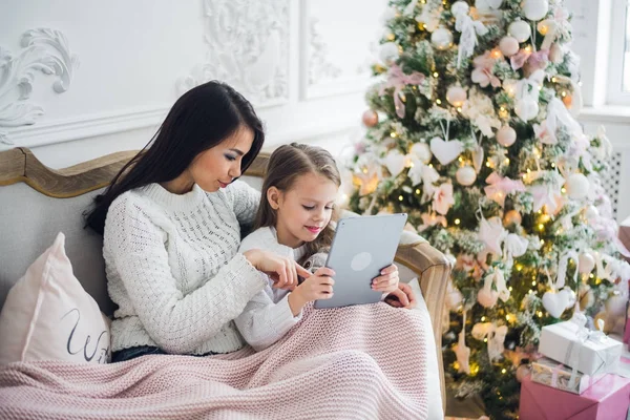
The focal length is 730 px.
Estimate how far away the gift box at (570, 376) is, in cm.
228.4
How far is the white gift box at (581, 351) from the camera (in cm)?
227.5
